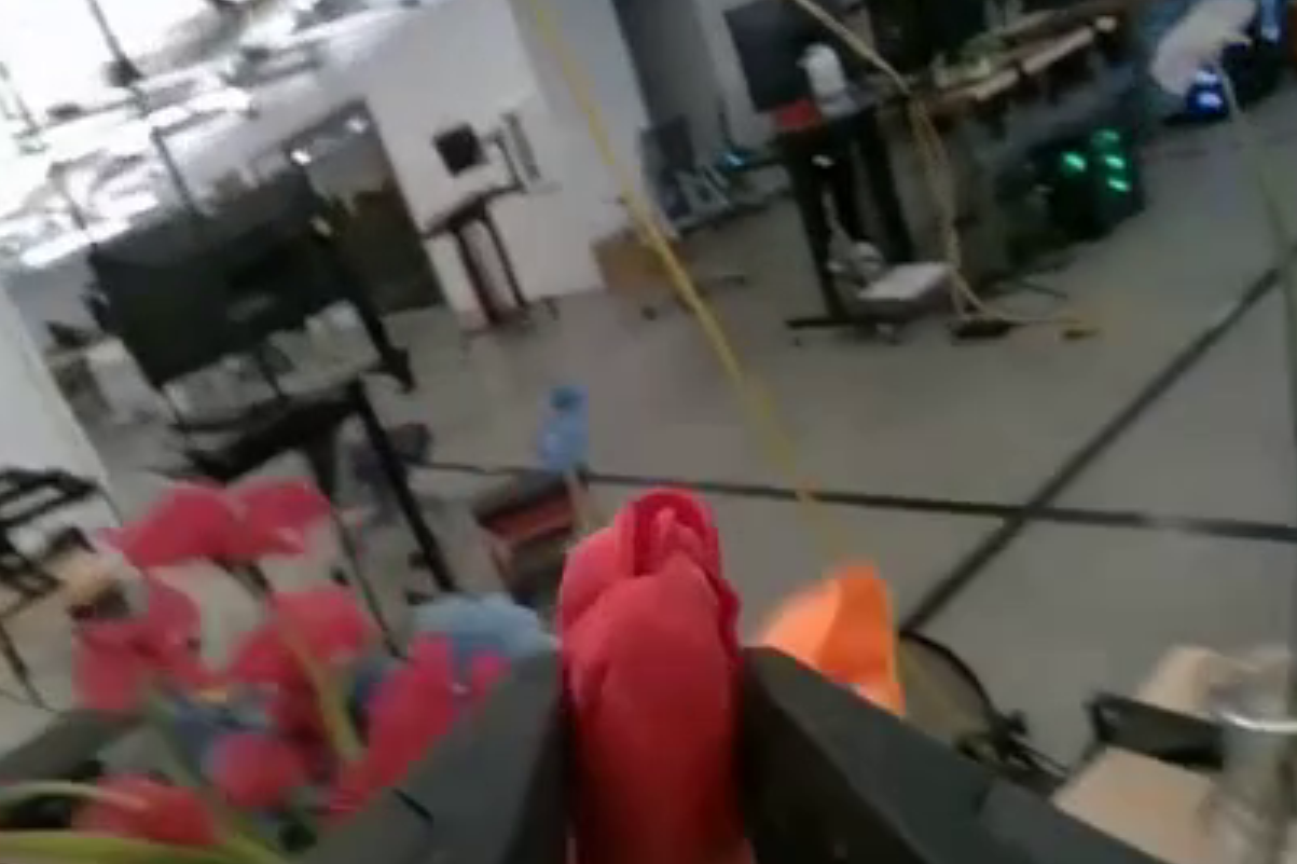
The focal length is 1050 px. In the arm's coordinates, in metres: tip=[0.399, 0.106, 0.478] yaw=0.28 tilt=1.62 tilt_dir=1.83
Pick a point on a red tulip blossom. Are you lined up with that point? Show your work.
Red tulip blossom: pixel (651, 720)
Spot straight below the gripper: (642, 681)
Offset right in the picture ≈ 0.001 m
Offset up in the picture ≈ -0.016 m
Picture right, in the arm's axes = (cos(yaw), sin(yaw)) = (cos(0.28), sin(0.28)) = (0.961, 0.276)
Picture up, in the arm's axes = (-sin(yaw), cos(yaw)) = (-0.276, 0.961)
Move = offset right * picture right + offset up * picture up = 0.001 * (0.961, 0.276) + (-0.016) * (-0.276, 0.961) = (0.005, -0.015) m
Goal = tip + move = (0.399, 0.106) + (0.005, -0.015) = (0.404, 0.091) m
Distance to move = sqrt(0.005^2 + (-0.015)^2) = 0.016 m
Lined up (within 0.02 m)? 0.016 < 0.02, so yes
